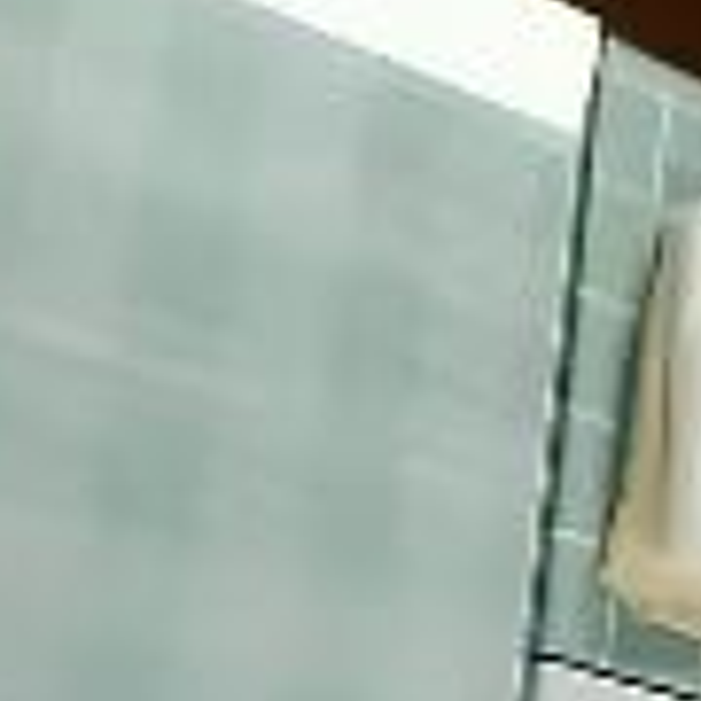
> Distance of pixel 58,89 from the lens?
65.2 centimetres.
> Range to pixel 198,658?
61.9 centimetres.
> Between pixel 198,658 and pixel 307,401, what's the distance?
10.9 centimetres.
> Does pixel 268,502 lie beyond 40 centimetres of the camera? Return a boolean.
True
